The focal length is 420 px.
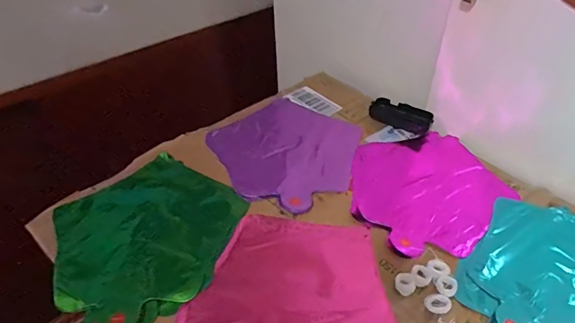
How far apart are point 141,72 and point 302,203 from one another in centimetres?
58.3

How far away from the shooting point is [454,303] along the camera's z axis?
46.9 centimetres

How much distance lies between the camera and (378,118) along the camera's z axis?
750mm

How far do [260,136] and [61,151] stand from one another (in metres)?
0.48

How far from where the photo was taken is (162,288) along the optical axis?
50.4cm

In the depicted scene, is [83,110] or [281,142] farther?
[83,110]

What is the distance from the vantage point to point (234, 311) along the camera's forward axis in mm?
478

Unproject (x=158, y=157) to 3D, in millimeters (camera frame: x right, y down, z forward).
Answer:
(-194, -5, 666)

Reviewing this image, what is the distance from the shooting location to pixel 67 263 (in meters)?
0.54

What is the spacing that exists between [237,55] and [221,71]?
0.191 feet

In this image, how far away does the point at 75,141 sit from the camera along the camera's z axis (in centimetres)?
95.1

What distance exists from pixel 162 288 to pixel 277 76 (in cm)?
78.5

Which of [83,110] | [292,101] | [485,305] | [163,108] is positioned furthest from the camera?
[163,108]

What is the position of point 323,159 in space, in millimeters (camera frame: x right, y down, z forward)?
(59, -3, 671)

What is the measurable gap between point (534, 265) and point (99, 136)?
894 mm

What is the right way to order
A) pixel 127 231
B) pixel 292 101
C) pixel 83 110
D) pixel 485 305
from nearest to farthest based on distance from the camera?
pixel 485 305 < pixel 127 231 < pixel 292 101 < pixel 83 110

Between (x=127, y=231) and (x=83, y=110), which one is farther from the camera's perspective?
(x=83, y=110)

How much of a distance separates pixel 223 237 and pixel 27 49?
0.69 m

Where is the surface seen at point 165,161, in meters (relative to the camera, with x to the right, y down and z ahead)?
(-0.183, 0.001, 0.662)

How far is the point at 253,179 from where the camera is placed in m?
0.63

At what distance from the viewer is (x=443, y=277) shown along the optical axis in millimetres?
489

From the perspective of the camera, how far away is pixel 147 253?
54.0cm

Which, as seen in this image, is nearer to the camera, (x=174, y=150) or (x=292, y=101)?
(x=174, y=150)
